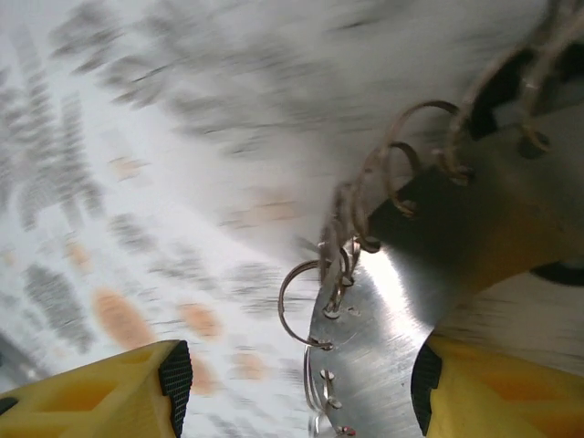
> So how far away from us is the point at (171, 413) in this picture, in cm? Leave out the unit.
8.0
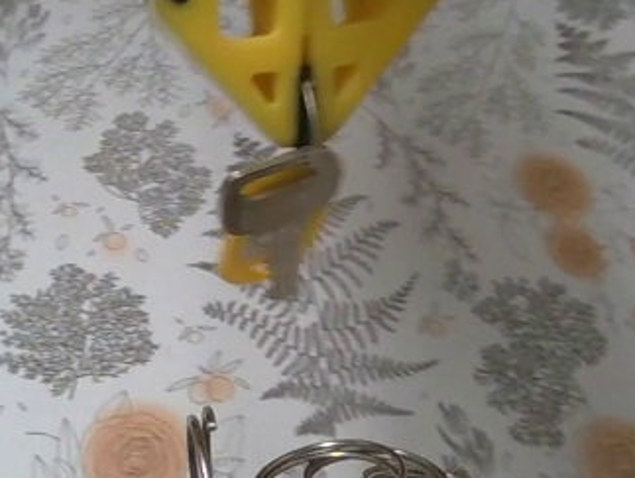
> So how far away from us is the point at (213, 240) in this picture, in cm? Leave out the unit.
34.1
